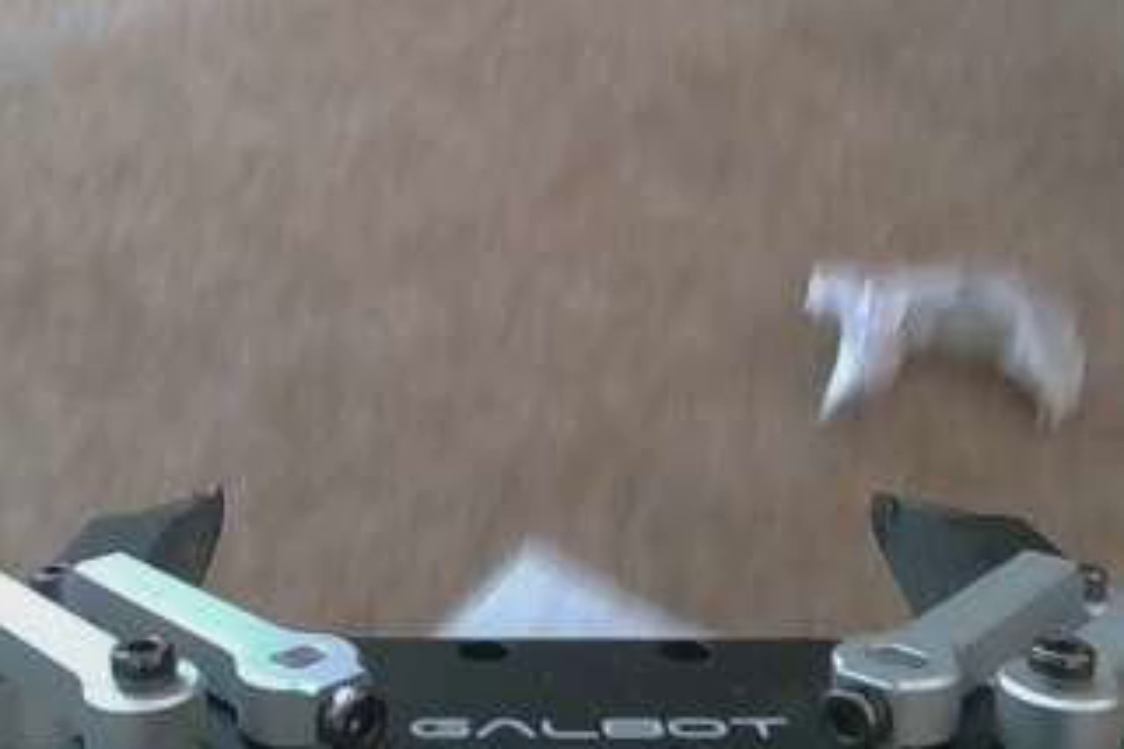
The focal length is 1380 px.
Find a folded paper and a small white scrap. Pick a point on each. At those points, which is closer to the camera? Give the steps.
Folded paper: at (554, 589), depth: about 29.7 cm
Small white scrap: at (947, 334), depth: about 35.6 cm
Comparison: 29.7 < 35.6
Answer: folded paper
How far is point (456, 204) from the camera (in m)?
0.406
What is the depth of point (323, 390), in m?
0.344
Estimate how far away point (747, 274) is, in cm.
38.4
